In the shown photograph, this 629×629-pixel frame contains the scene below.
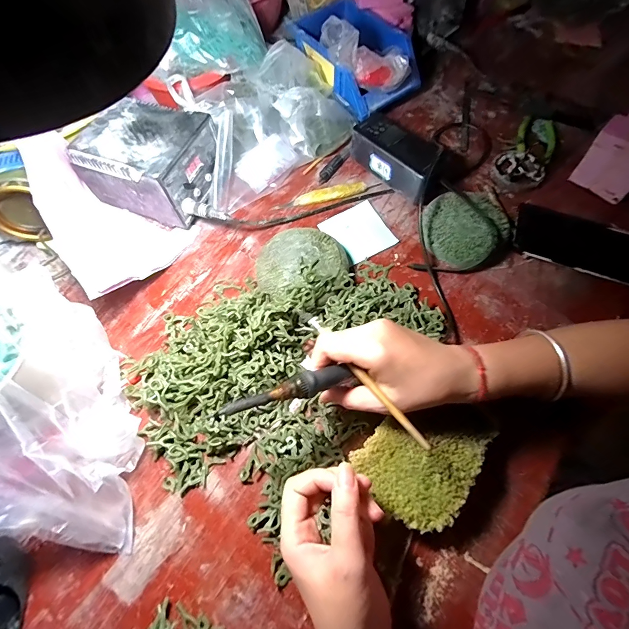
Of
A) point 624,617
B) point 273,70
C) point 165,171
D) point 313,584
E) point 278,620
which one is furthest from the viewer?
point 273,70

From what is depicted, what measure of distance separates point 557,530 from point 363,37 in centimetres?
65.9

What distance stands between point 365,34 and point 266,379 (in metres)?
0.547

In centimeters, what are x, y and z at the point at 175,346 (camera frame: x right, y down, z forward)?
(-15.2, 3.5, 39.5)

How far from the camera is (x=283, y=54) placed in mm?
501

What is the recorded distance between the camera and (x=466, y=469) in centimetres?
31.5

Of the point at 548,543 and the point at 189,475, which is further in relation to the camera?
the point at 189,475

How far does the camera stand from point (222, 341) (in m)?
0.364

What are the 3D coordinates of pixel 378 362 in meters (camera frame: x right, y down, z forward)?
(0.050, 0.038, 0.283)

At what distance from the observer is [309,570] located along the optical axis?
25.4 centimetres

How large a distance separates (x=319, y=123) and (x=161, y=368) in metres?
0.372

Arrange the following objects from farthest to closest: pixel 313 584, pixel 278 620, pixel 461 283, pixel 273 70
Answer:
1. pixel 273 70
2. pixel 461 283
3. pixel 278 620
4. pixel 313 584

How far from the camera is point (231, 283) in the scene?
440 millimetres

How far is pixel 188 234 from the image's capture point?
18.48 inches

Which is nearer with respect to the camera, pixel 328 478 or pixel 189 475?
pixel 328 478

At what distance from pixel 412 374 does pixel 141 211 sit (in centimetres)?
39.2

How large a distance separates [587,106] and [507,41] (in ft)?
0.660

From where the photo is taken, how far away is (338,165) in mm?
509

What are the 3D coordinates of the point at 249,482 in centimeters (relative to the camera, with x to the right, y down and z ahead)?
(-6.2, 16.1, 34.6)

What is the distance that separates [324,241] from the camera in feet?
1.390

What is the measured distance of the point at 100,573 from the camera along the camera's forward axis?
0.318 metres

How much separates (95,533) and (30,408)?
121 mm

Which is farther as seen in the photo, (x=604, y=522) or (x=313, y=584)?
(x=313, y=584)
